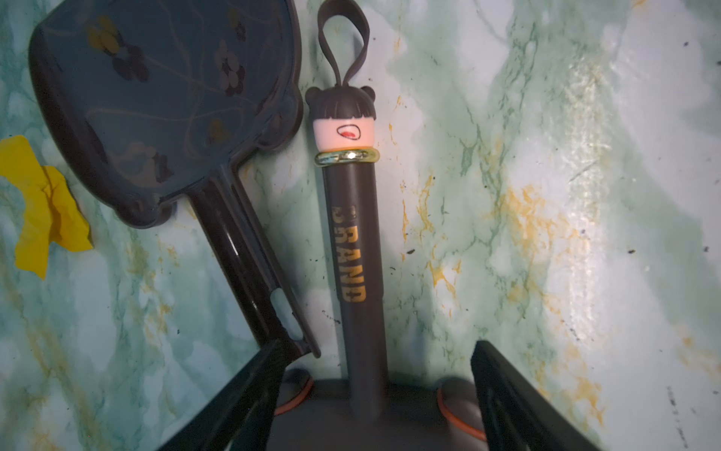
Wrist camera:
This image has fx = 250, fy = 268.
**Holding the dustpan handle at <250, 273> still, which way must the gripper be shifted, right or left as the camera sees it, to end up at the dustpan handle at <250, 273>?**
Left.

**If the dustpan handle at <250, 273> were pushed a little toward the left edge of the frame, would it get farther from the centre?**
Yes.

